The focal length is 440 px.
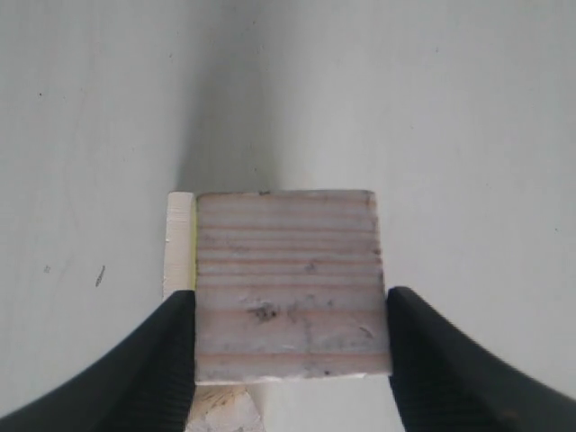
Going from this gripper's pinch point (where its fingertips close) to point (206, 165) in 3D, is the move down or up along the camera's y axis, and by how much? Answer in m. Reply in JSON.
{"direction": "up", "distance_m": 0.057}

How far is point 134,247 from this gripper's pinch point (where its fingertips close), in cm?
21.1

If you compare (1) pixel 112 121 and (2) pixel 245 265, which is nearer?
(2) pixel 245 265

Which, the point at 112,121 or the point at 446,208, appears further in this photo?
the point at 446,208

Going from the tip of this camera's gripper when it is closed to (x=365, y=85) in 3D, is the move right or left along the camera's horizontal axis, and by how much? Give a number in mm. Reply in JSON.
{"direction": "right", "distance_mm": 61}

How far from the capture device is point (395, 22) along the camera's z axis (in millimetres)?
363

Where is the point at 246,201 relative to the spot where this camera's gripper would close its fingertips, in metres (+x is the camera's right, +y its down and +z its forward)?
(-0.013, -0.033, 0.001)

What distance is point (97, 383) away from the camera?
3.20 inches

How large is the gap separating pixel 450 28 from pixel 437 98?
2.48 inches

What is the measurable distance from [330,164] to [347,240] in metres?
0.217

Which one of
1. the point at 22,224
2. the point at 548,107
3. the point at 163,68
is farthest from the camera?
the point at 548,107

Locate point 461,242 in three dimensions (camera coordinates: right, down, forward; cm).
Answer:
(13.6, 3.5, 34.9)

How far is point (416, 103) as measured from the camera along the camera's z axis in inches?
14.05

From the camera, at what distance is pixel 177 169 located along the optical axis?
1.036 feet

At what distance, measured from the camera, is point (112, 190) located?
305 millimetres

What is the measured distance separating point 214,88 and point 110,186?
102mm

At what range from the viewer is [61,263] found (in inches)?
11.49

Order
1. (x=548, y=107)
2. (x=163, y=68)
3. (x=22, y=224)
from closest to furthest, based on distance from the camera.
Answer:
1. (x=22, y=224)
2. (x=163, y=68)
3. (x=548, y=107)

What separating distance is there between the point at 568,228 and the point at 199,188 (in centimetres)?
30.2

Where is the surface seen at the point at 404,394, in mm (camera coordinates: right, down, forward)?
(28, 48, 108)

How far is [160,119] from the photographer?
1.047ft

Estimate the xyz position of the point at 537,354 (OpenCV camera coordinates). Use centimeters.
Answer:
(20.0, 12.4, 35.6)

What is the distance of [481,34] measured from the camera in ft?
1.242

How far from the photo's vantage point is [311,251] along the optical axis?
0.390 ft

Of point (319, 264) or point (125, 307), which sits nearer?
point (319, 264)

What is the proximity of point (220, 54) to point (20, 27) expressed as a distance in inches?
5.32

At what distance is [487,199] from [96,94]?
0.305 metres
